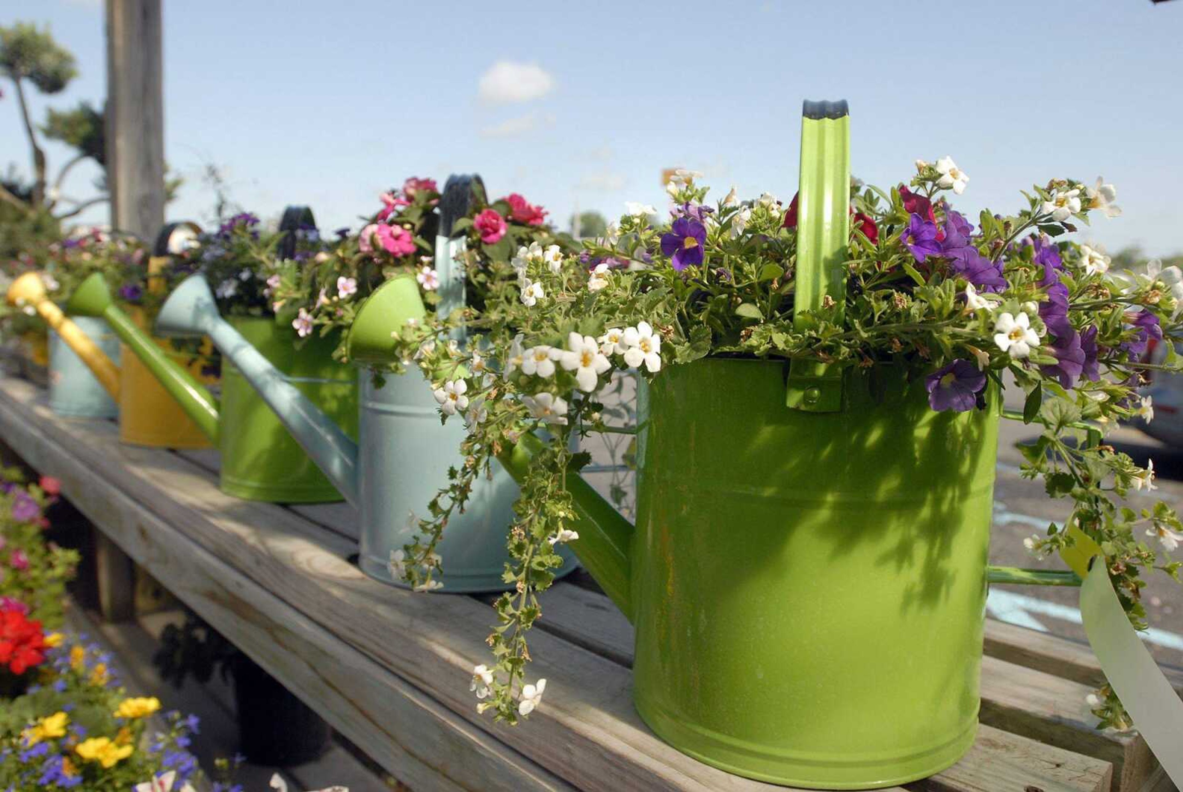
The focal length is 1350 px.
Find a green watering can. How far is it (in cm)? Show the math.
Location: (801, 546)
Edges: (807, 102), (825, 783)
Span in pixels = sqrt((825 - 807)**2 + (783 - 102)**2) = 681 px
Actual span ~ 36.3 cm
Depth = focal length * actual span / span in pixels = 1350 * 36.3 / 681 = 72.0 cm
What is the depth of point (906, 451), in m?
0.703
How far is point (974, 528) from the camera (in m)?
0.735
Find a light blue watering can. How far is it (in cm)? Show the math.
Location: (384, 431)
Edges: (199, 275), (504, 587)
Span in pixels = sqrt((504 - 199)**2 + (587 - 275)**2) = 436 px
Actual span ~ 31.6 cm
Depth = focal length * actual span / span in pixels = 1350 * 31.6 / 436 = 97.8 cm
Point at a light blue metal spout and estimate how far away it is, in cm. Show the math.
Location: (265, 381)
Edges: (173, 291), (357, 504)
Span in pixels = sqrt((357 - 173)**2 + (504 - 291)**2) = 281 px
Actual span ~ 22.4 cm
Depth = focal length * actual span / span in pixels = 1350 * 22.4 / 281 = 107.6 cm
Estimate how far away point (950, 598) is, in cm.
73.0
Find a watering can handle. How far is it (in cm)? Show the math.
Location: (821, 244)
Edges: (812, 410), (828, 102)
Span in pixels = sqrt((828 - 812)**2 + (410 - 102)**2) = 308 px
Actual span ~ 15.6 cm
Depth = focal length * actual span / span in pixels = 1350 * 15.6 / 308 = 68.4 cm
